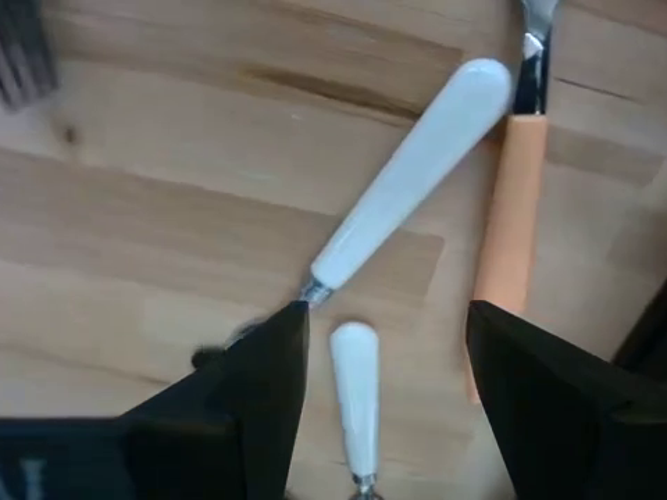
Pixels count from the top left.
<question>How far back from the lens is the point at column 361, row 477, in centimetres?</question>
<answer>20.6 centimetres</answer>
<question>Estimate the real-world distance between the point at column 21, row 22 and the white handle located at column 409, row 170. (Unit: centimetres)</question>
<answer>11.3 centimetres</answer>
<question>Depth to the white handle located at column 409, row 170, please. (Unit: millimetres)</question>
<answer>133 millimetres</answer>
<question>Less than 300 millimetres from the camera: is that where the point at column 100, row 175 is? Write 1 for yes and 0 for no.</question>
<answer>1</answer>
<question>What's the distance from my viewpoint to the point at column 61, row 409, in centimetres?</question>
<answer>21.1 centimetres</answer>
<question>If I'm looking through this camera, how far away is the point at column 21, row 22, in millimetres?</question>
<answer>123 millimetres</answer>
